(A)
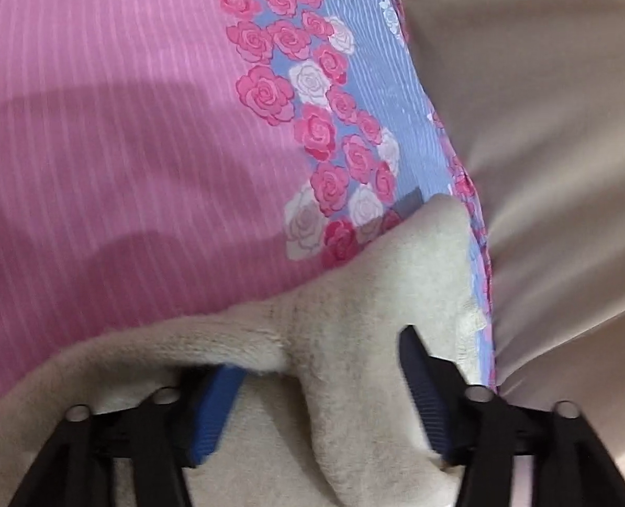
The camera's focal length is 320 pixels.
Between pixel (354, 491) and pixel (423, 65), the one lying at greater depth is pixel (423, 65).
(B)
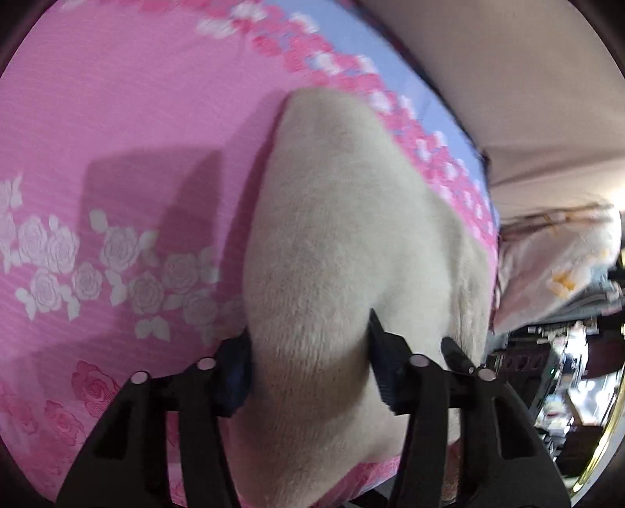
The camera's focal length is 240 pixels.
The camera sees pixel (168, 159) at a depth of 14 cm.
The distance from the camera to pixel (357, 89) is 25 cm.
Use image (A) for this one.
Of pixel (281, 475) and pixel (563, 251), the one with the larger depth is pixel (563, 251).
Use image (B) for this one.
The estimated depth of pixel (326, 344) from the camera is 10 cm.
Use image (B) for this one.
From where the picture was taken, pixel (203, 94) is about 15 cm away.
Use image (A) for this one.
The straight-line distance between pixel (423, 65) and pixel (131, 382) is 48 cm.
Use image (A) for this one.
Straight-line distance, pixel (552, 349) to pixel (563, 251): 18 cm.
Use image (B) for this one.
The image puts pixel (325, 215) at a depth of 14 cm.
